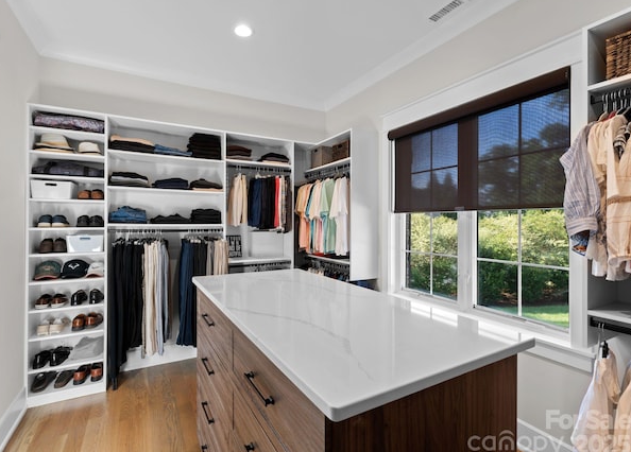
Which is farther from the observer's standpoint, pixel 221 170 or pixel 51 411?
pixel 221 170

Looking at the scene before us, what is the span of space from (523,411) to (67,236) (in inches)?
133

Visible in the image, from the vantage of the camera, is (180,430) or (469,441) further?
(180,430)

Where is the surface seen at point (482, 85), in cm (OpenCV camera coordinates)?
(111, -93, 222)

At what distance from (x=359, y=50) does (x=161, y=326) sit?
2.87 metres

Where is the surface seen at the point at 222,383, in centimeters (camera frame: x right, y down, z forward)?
(-38, 64, 134)

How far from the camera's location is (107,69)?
2956mm

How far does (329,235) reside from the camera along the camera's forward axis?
3.27 meters

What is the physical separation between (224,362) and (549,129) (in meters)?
2.05

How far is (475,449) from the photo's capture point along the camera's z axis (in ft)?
2.76

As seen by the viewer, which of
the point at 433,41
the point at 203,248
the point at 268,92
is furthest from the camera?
the point at 268,92

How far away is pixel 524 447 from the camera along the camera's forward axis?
6.42 feet

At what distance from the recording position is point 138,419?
223cm

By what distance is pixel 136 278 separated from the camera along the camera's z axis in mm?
2774

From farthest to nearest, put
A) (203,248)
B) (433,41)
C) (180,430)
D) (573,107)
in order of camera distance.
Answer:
(203,248)
(433,41)
(180,430)
(573,107)

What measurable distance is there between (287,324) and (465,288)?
5.97ft

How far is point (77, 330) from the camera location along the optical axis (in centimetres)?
256

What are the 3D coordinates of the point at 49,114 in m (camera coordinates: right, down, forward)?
(-2.03, -0.86, 2.56)

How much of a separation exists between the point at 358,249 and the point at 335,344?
2.22 meters

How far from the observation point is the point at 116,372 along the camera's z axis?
2.63 metres

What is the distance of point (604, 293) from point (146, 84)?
146 inches

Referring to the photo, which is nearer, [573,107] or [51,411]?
[573,107]

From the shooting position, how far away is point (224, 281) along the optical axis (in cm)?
174
